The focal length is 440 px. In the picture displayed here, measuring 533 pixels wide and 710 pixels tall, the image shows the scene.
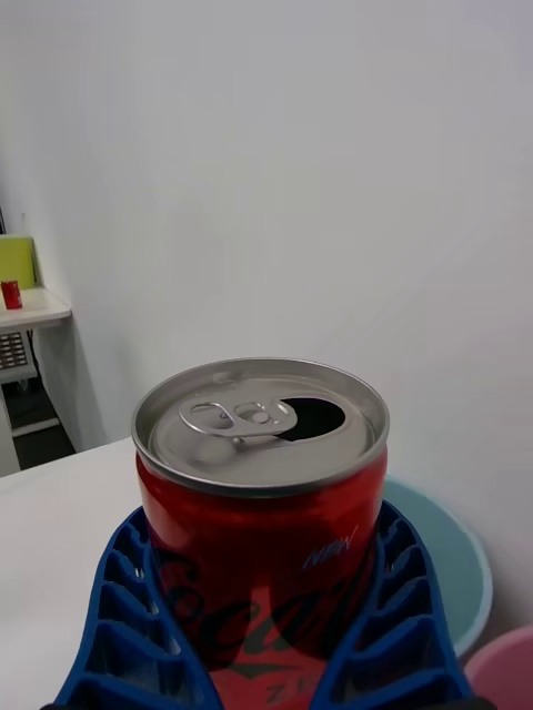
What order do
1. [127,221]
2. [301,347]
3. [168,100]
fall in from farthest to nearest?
[127,221] > [168,100] > [301,347]

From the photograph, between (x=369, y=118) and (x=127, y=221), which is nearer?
(x=369, y=118)

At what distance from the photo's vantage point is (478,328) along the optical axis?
0.26 meters

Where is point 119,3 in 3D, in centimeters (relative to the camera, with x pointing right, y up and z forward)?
(-19.2, 47.8, 58.1)

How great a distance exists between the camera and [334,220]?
1.095ft

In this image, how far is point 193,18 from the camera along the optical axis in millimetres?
438

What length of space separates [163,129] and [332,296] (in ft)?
1.18

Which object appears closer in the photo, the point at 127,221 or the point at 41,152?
the point at 127,221

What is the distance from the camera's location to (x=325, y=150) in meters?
0.33

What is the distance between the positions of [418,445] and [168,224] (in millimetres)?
449

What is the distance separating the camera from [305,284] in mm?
380

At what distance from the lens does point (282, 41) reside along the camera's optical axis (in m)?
0.34

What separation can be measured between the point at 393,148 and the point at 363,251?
0.07 metres

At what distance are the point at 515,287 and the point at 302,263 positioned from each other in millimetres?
182

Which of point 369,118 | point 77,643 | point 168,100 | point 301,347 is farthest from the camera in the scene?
point 168,100

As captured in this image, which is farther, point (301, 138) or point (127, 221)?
point (127, 221)

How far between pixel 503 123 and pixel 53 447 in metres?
2.17

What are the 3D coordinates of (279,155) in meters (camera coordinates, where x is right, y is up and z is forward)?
(0.015, 0.174, 0.372)

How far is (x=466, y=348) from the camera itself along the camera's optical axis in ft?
0.87

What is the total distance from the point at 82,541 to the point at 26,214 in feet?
4.68

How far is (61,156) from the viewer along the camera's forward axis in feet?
3.38

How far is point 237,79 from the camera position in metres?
0.40

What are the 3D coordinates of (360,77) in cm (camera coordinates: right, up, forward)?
(6.5, 18.7, 28.6)
